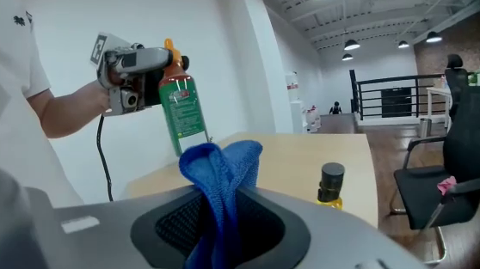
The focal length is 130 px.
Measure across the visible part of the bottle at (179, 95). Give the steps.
True size ≈ 4.8 cm
Edges: (160, 100), (196, 91)
Apparent size = sqrt((196 - 160)^2 + (100 - 91)^2) = 37 px
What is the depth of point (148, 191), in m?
0.532
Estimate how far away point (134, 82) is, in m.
0.206
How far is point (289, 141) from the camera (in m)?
0.741
